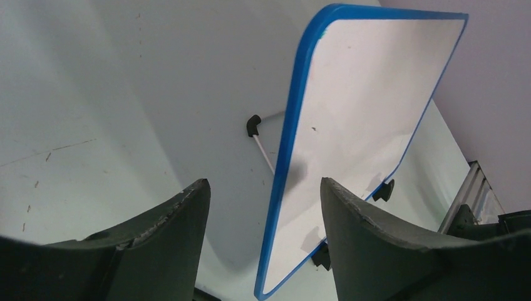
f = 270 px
Sideways distance, fingertips to the whiteboard at 375,51 in cm? Count right as positive.
Answer:
+6.2
With 3.1 cm more along my pointing direction, would I still be short of the whiteboard at 375,51?
Answer:
yes
